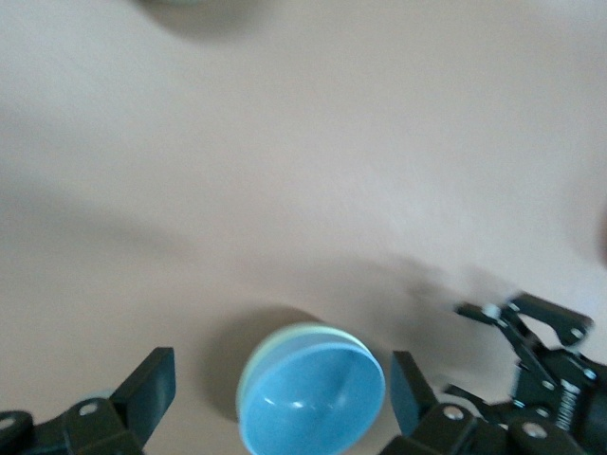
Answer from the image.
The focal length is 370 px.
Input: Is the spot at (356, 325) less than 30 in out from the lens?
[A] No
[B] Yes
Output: [B] Yes
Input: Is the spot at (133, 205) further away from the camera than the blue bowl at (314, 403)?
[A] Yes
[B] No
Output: [B] No
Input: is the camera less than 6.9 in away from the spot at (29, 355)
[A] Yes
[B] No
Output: [B] No
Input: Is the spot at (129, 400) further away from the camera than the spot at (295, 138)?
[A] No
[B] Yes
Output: [A] No
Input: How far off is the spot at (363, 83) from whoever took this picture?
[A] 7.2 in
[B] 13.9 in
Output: [B] 13.9 in
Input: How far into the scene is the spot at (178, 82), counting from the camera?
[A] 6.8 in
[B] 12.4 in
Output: [B] 12.4 in
